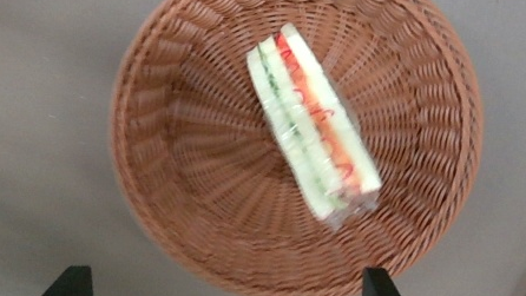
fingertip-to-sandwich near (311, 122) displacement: right: 1.8 in / up: 1.2 in / forward: 6.2 in
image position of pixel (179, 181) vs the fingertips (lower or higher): higher
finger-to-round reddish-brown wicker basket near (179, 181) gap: 10.2 in
